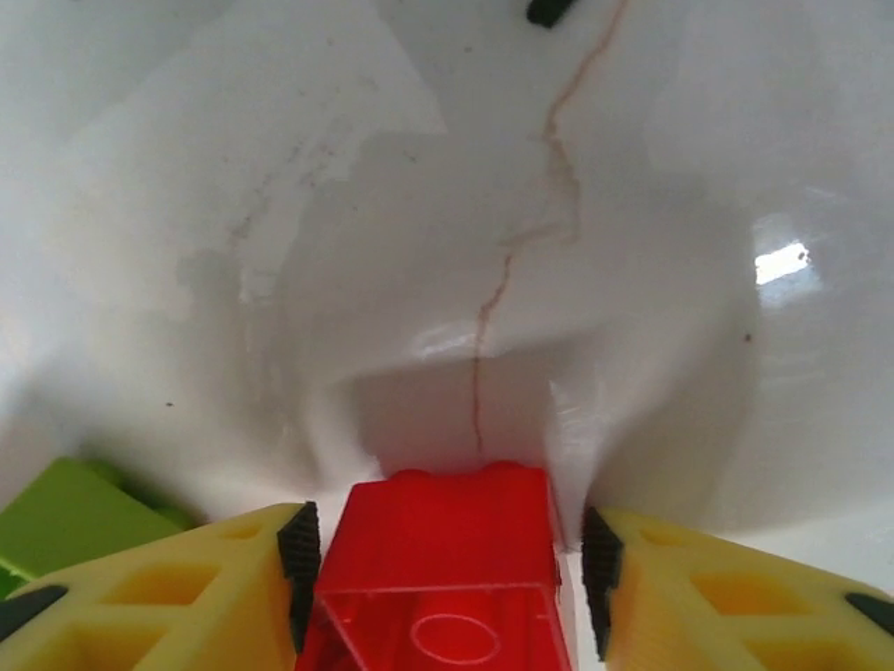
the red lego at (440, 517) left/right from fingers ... Left: 0.002 m.
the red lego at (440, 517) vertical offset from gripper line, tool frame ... Up: 0.013 m.
